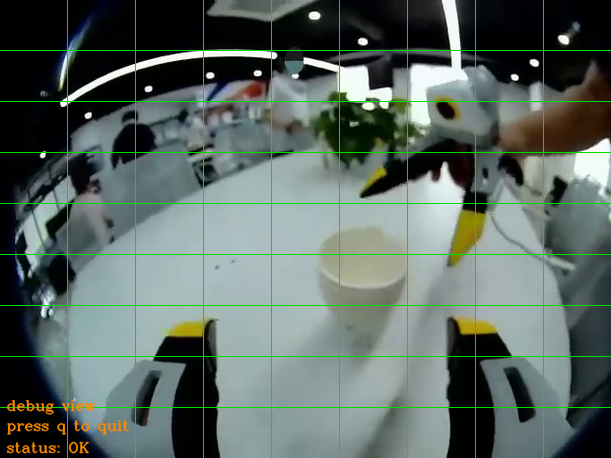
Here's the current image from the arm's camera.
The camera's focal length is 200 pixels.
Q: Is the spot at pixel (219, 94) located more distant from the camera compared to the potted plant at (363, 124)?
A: yes
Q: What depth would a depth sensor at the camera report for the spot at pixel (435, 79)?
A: around 3.301 metres
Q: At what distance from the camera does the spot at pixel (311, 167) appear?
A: around 0.834 metres
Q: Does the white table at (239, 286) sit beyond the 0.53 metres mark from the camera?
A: no
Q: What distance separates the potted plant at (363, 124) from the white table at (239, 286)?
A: around 0.544 metres
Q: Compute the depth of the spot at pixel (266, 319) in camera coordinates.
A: around 0.236 metres
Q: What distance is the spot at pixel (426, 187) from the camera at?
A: around 0.576 metres
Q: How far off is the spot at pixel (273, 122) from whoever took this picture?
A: around 1.178 metres
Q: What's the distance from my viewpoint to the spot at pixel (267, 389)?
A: around 0.156 metres
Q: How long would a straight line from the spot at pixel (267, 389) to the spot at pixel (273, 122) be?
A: around 1.396 metres
